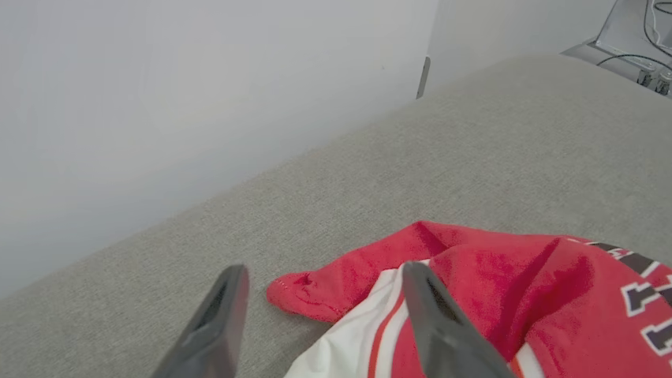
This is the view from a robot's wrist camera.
<question>Now find how far the spot at x=361, y=110 is from the spot at x=355, y=215.
[1] 25 centimetres [2] 16 centimetres</question>
<answer>1</answer>
<question>What's the spatial distance between the spot at x=97, y=219 and the spot at x=62, y=207?
[1] 4 centimetres [2] 7 centimetres</question>
<answer>1</answer>
<question>Which object, the spot at x=505, y=189 or the spot at x=337, y=240, has more distance to the camera?
[1] the spot at x=505, y=189 [2] the spot at x=337, y=240</question>
<answer>1</answer>
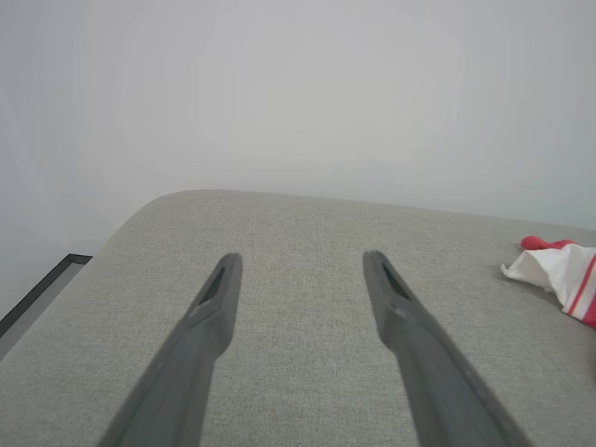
<question>Now find how far the spot at x=353, y=51 is from the spot at x=10, y=396.
[1] 28 centimetres [2] 57 centimetres</question>
<answer>2</answer>
<question>What's the spatial distance between the spot at x=521, y=319 and the spot at x=136, y=301?
[1] 36 centimetres [2] 75 centimetres</question>
<answer>1</answer>
<question>Which object, the spot at x=136, y=301 or the spot at x=194, y=27, has more distance to the camera?
[1] the spot at x=194, y=27 [2] the spot at x=136, y=301</question>
<answer>1</answer>
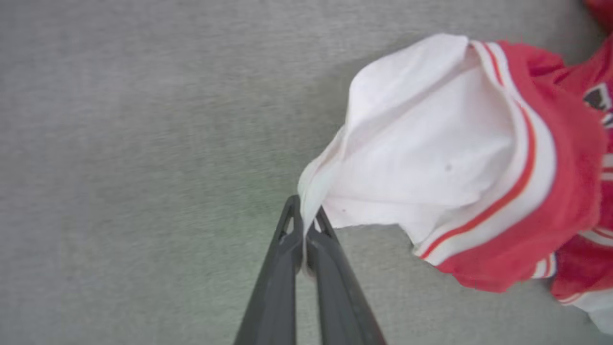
<question>Now find how far the spot at x=144, y=258 is from the spot at x=216, y=134.
[1] 5 centimetres [2] 8 centimetres [3] 2 centimetres [4] 3 centimetres</question>
<answer>2</answer>
<question>What's the spatial distance between the spot at x=227, y=262 and the spot at x=224, y=247? No need to be exact.</question>
<answer>1 centimetre</answer>
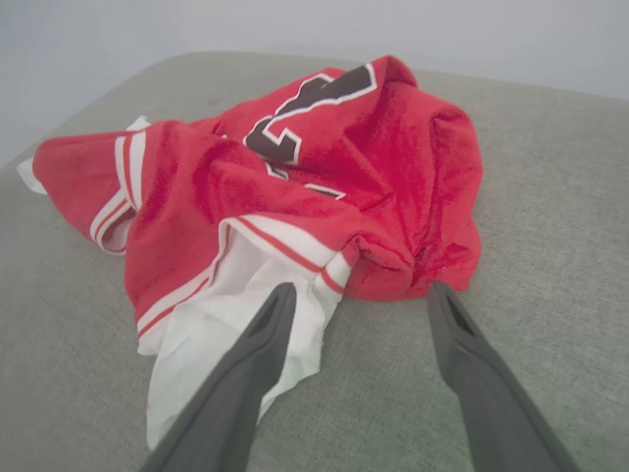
<question>Now find how far the spot at x=145, y=384 is from the spot at x=299, y=216.
[1] 14 centimetres [2] 4 centimetres [3] 6 centimetres [4] 9 centimetres</question>
<answer>1</answer>
<question>What's the spatial distance between the spot at x=52, y=250 and the garment at x=303, y=196?
[1] 25 centimetres [2] 40 centimetres</question>
<answer>1</answer>
